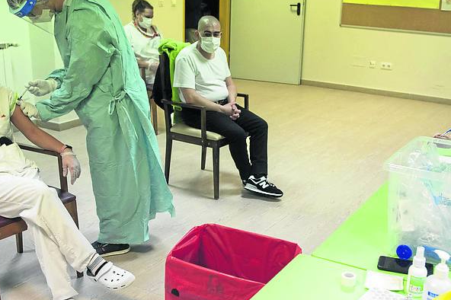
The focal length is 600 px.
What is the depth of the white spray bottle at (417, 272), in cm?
146.5
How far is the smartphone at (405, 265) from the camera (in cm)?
160.3
